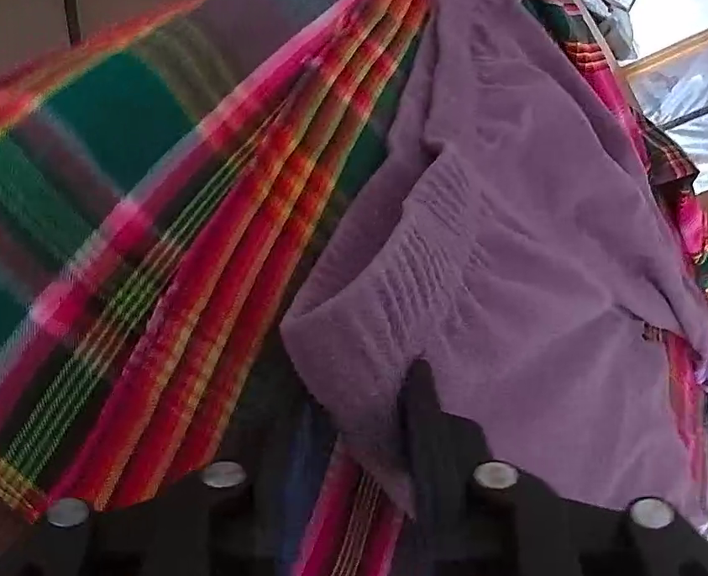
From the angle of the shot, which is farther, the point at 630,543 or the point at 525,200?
the point at 525,200

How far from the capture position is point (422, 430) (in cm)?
9.7

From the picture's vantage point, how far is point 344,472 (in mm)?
159

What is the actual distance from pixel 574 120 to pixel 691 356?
385 mm

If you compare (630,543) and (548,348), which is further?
(548,348)

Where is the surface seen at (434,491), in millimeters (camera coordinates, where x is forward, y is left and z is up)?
(81, -13, -34)

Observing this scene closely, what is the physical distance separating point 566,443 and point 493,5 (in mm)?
256

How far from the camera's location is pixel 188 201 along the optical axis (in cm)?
14.2

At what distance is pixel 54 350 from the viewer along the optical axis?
0.109m

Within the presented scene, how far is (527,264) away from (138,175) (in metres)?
0.172

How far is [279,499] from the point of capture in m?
0.083

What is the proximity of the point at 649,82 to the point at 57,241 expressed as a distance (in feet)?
7.011

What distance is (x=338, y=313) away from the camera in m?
0.132

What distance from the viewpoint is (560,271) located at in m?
0.242

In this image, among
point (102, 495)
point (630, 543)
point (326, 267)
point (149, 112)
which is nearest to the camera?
point (630, 543)

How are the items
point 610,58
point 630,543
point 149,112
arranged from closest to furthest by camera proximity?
point 630,543, point 149,112, point 610,58

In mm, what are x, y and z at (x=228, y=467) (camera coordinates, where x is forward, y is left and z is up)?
(88, 23, -33)

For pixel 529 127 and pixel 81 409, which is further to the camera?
pixel 529 127

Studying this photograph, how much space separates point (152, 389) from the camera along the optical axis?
0.408 feet

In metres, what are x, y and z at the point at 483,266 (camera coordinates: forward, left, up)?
(0.211, -0.054, 0.008)

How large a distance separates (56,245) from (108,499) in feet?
0.212

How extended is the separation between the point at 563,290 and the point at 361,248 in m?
0.125

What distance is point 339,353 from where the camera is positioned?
131 millimetres
